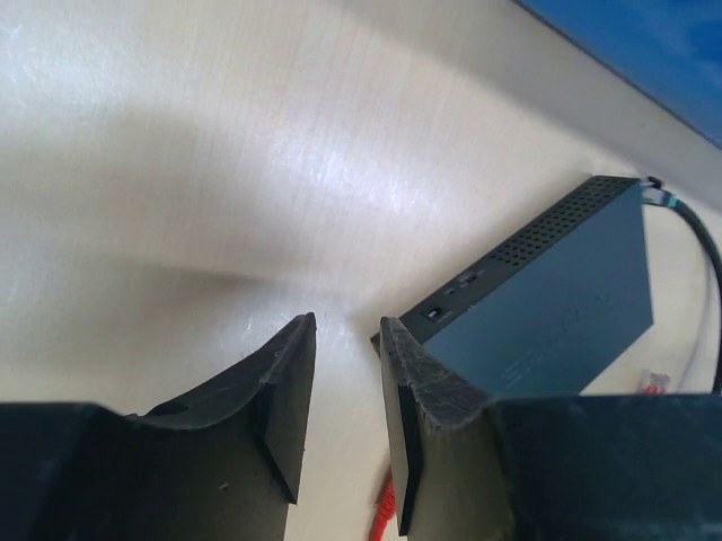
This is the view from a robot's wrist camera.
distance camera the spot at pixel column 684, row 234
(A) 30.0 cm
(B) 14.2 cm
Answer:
A
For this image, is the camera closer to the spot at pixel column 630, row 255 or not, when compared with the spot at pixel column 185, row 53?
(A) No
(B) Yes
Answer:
A
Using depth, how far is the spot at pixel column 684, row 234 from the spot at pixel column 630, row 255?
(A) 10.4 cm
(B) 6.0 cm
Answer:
A
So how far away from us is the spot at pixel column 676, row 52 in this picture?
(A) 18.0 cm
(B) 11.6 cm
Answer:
A
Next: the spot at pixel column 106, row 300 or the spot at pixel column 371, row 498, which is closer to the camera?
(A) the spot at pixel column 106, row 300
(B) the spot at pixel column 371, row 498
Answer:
A
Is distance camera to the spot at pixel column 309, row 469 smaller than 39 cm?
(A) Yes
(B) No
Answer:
A
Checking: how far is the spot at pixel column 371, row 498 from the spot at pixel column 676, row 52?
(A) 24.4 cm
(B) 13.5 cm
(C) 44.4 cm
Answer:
A
